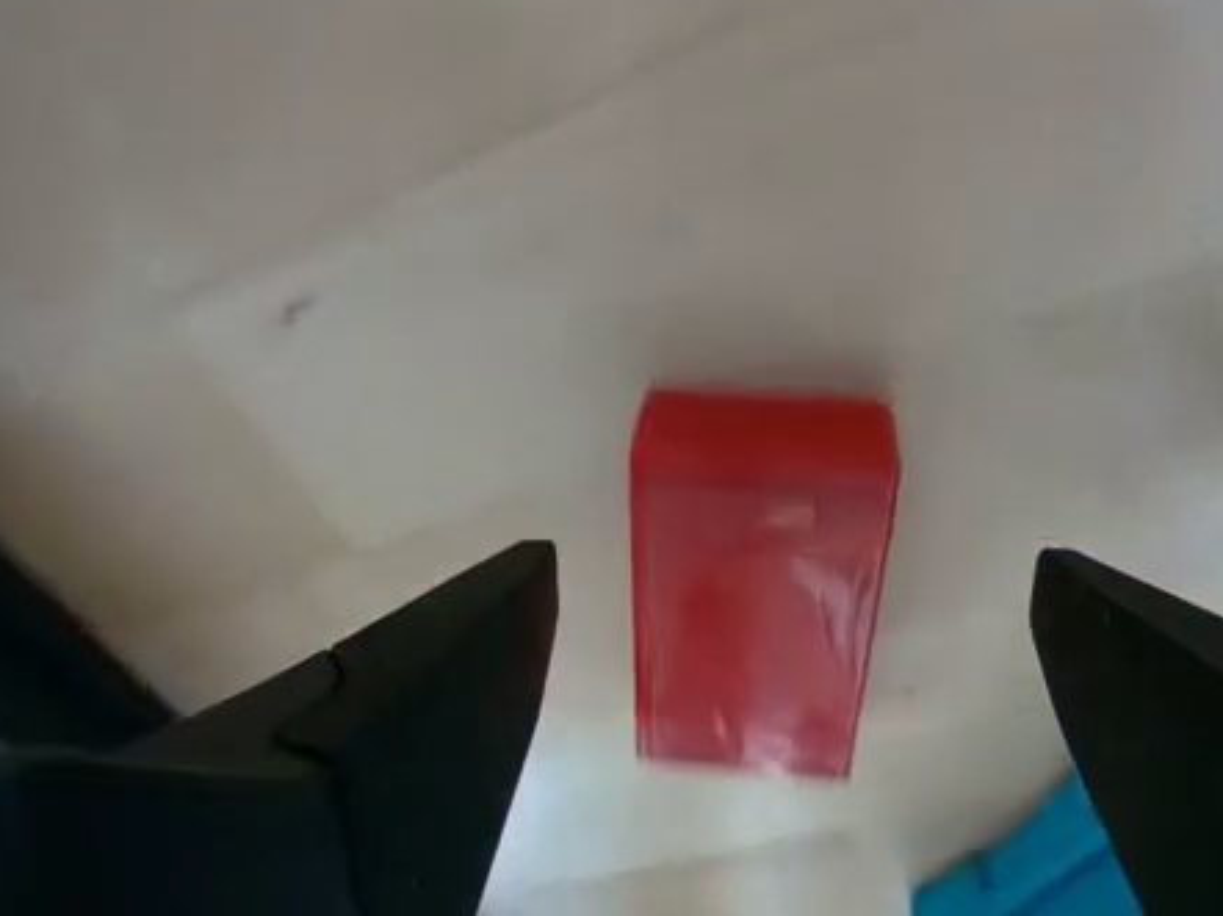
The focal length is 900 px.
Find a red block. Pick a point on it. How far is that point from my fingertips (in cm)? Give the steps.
Where the fingertips would meet: pixel (791, 583), depth ≈ 11.0 cm
Red block: pixel (759, 610), depth ≈ 12.0 cm
Ahead = object depth − fingertip depth = 12.0 − 11.0 = 1.0 cm
Right of the fingertips ≈ -0.3 cm
Down from the fingertips ≈ 0.5 cm
Straight-line distance = √(ahead² + right² + down²) = √(1.0² + (-0.3)² + 0.5²) = 1.2 cm
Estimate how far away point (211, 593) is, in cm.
15.2
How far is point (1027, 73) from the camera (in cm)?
10.1
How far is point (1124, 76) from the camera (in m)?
0.100
